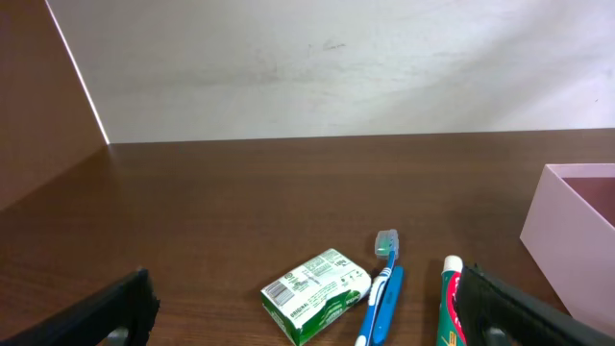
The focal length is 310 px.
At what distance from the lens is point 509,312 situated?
0.071 m

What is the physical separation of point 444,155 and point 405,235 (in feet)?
0.736

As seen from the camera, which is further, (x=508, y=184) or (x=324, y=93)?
(x=324, y=93)

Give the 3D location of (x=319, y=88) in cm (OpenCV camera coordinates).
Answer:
(2.0, -16.0, 59.0)

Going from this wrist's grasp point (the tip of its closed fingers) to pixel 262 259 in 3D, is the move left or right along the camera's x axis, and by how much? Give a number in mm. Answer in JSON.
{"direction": "left", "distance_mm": 50}

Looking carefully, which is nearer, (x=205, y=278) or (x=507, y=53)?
(x=205, y=278)

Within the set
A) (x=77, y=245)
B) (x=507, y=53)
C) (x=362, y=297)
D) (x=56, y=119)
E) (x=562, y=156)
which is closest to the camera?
(x=362, y=297)

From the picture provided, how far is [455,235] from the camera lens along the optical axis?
352mm

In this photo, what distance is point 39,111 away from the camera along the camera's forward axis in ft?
1.844

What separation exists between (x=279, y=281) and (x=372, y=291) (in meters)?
0.083

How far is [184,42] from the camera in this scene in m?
0.581

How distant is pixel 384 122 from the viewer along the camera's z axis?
607 millimetres

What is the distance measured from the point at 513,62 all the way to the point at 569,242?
38.7 centimetres

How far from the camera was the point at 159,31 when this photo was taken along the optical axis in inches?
22.69

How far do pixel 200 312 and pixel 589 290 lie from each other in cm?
32.4

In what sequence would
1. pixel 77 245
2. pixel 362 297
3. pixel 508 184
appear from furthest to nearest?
pixel 508 184, pixel 77 245, pixel 362 297

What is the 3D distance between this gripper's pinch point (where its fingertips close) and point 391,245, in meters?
0.252

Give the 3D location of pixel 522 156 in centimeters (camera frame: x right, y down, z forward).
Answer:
(34.2, -2.8, 49.5)

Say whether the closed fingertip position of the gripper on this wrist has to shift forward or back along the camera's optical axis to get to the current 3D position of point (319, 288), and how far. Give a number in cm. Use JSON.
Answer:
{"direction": "forward", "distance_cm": 16.7}

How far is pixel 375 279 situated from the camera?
31.1cm

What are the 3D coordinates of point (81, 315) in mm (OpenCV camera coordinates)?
(-49, 30, 66)

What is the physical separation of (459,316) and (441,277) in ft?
0.765

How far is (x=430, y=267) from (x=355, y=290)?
3.75 inches

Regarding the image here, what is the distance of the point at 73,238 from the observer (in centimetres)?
41.0

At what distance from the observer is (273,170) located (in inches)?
20.76

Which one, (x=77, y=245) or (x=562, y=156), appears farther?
(x=562, y=156)

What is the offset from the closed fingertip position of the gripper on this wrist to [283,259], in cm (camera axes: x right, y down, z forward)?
(-2.7, 6.0, 24.9)
